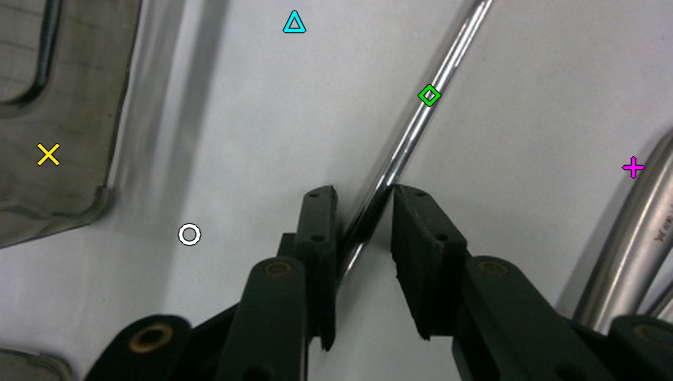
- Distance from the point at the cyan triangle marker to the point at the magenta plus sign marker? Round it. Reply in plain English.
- Looks like 0.11 metres.
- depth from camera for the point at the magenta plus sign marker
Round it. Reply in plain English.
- Looks like 0.11 metres.
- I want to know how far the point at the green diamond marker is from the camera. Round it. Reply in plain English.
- 0.11 metres from the camera.
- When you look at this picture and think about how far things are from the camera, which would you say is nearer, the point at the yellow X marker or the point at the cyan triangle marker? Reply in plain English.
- The point at the yellow X marker, I think.
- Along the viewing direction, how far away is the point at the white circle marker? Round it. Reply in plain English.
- About 0.11 metres.
